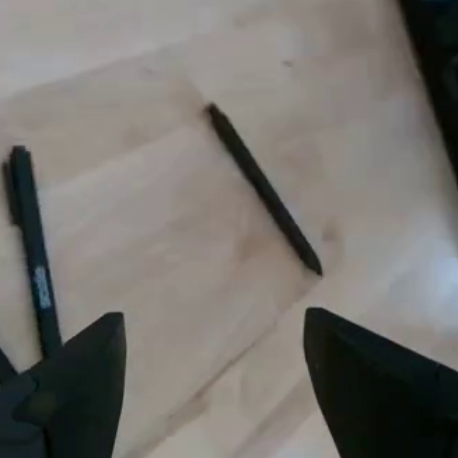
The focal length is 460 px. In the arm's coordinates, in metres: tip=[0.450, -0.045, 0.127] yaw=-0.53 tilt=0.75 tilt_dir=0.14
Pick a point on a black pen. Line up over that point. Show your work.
Black pen: at (236, 147)
Spot straight below the gripper: (32, 307)
Offset right in the picture ≈ 0.130 m
Offset up in the picture ≈ 0.098 m
Picture right, in the arm's axes = (cos(yaw), sin(yaw)) = (cos(-0.53), sin(-0.53)) = (0.863, -0.506)
Picture up, in the arm's axes = (-sin(yaw), cos(yaw)) = (0.506, 0.863)
Move = offset right · picture right + offset up · picture up = 0.130 · (0.863, -0.506) + 0.098 · (0.506, 0.863) = (0.162, 0.019) m
Target = tip + move = (0.450, -0.045) + (0.162, 0.019) = (0.612, -0.026) m
Distance to move = √(0.162² + 0.019²) = 0.163 m
Already lined up (within 0.02 m)? 0.163 ≥ 0.02, so no
